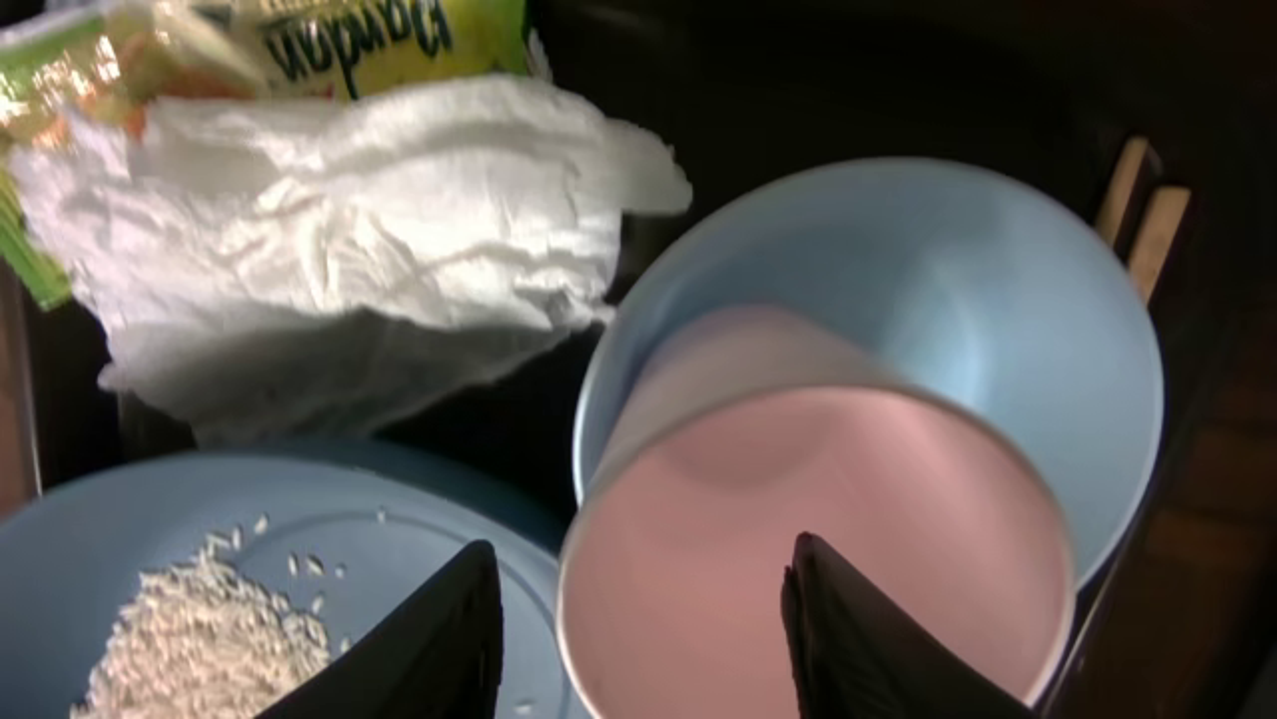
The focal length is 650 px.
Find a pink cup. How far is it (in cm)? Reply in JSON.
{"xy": [779, 440], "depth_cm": 17.9}
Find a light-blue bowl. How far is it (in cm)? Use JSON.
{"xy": [914, 250], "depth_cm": 15.5}
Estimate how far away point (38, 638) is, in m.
0.174
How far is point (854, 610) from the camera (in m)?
0.071
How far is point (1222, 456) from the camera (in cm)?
19.0
